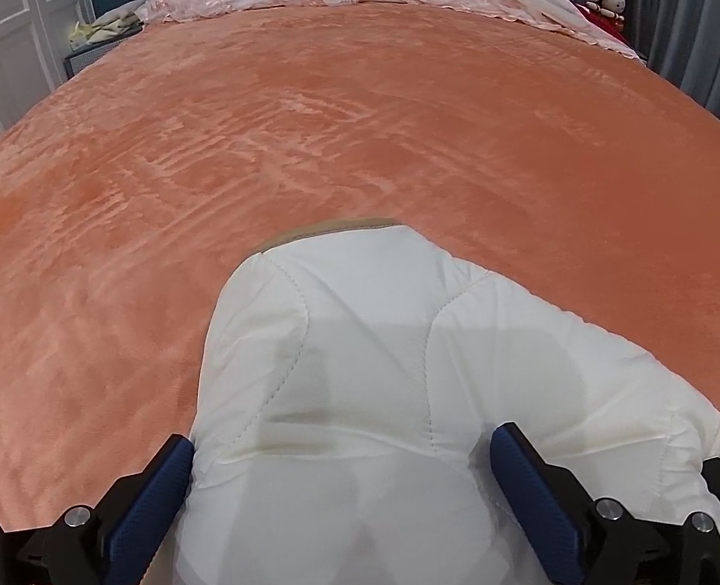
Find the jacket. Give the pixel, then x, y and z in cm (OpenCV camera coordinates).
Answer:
[370,356], at (0.4, 2.3, 14.1)

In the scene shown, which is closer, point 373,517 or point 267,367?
point 373,517

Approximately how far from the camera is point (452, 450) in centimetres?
12.0

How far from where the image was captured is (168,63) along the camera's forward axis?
1.710 ft

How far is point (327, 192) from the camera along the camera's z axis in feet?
0.82

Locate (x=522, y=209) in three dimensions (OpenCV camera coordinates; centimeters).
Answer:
(11.0, -5.8, 24.8)

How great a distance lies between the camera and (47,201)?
10.20 inches

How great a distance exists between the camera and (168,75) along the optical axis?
466 millimetres

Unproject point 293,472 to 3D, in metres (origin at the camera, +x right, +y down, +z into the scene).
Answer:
(-0.020, 0.054, 0.109)

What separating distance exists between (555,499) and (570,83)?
653 mm

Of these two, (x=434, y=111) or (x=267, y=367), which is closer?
(x=267, y=367)

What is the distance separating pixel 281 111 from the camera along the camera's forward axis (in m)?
0.34

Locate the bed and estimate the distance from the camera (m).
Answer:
(275, 138), 0.302 m

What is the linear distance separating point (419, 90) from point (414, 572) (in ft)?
1.41

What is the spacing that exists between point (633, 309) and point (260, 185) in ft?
0.82

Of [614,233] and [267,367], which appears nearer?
[267,367]

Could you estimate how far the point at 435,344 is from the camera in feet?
0.49

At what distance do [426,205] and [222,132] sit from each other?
7.76 inches

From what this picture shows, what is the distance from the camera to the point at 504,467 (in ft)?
0.34
